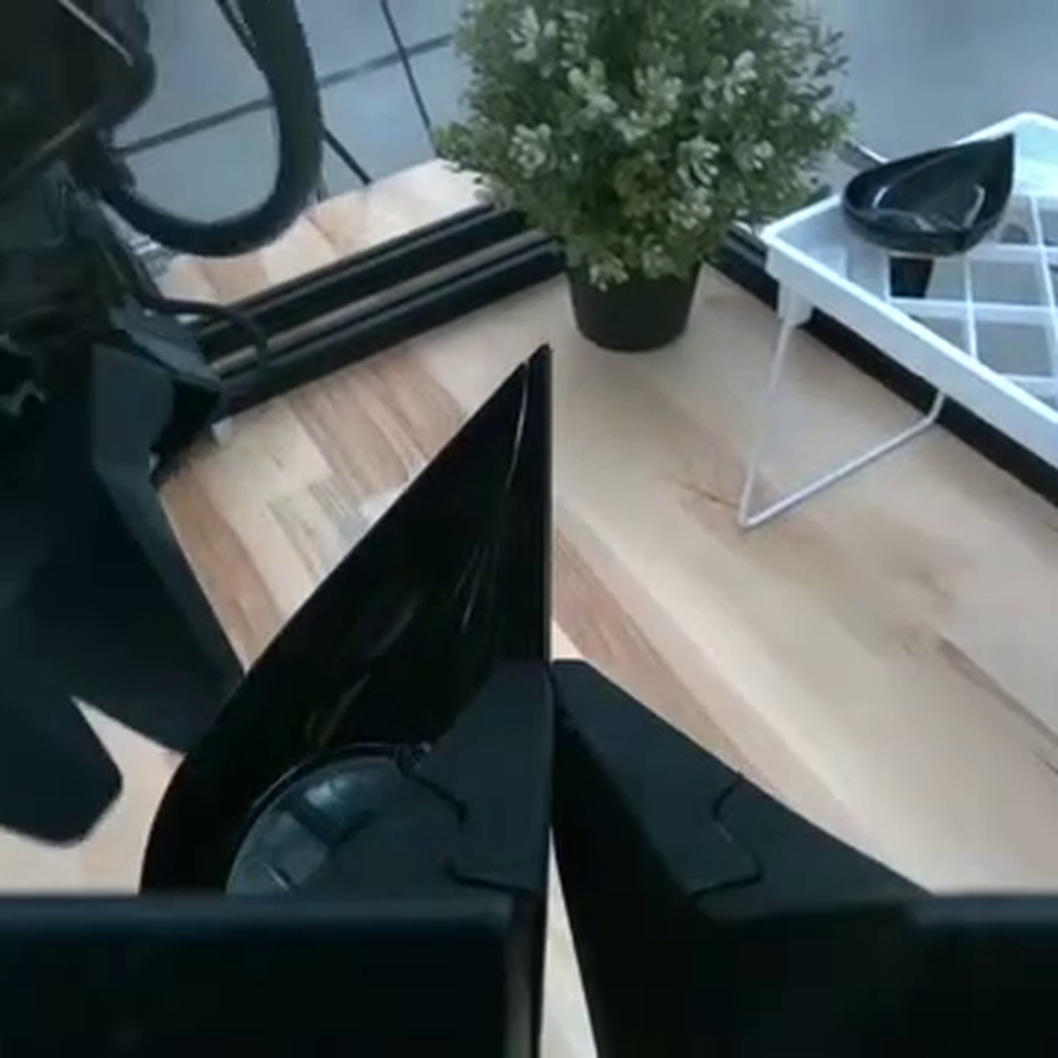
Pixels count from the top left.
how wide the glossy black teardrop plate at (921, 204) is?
Approx. 0.059 m
